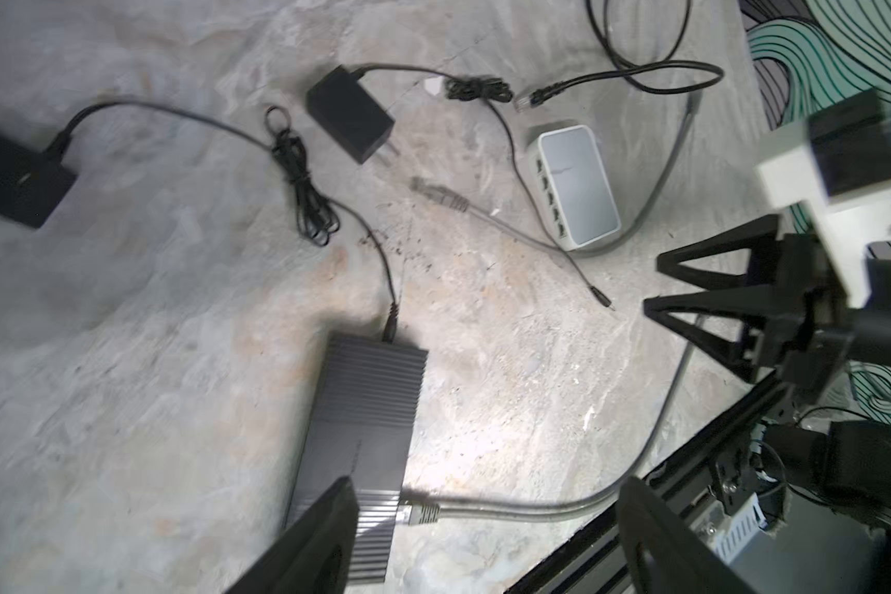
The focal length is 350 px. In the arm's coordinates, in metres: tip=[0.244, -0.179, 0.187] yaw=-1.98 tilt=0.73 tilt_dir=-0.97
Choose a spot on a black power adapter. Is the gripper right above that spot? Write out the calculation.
Black power adapter: pixel (345, 109)
Spot straight below the gripper: (384, 406)
Error right in the picture: about -0.033 m
Error up in the picture: about 0.187 m
Picture right, in the arm's axes = (cos(yaw), sin(yaw)) = (cos(-1.98), sin(-1.98)) = (-0.398, -0.917)
Picture up, in the arm's axes = (-sin(yaw), cos(yaw)) = (0.917, -0.398)
Move = error right * picture right + error up * picture up = -0.033 * (-0.398, -0.917) + 0.187 * (0.917, -0.398) = (0.185, -0.044) m
Goal = tip + move = (0.244, -0.179) + (0.185, -0.044) = (0.429, -0.223) m
Length of the move = sqrt(0.185^2 + (-0.044)^2) = 0.190 m
Lined up (within 0.02 m)? 0.190 >= 0.02, so no
